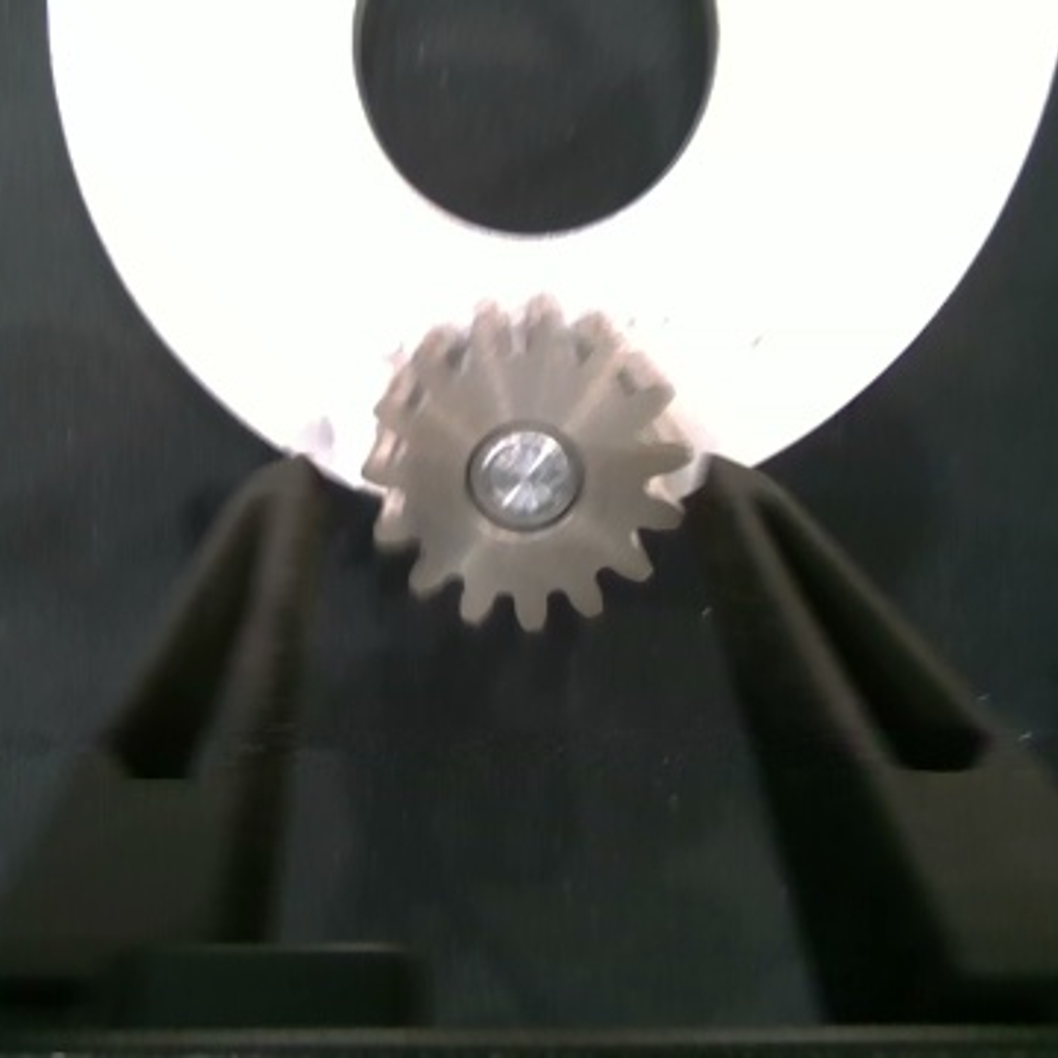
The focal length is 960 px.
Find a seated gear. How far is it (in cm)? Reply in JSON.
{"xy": [527, 465], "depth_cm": 11.2}
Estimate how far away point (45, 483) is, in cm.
16.6
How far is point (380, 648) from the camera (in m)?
0.170
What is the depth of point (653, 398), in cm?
11.1
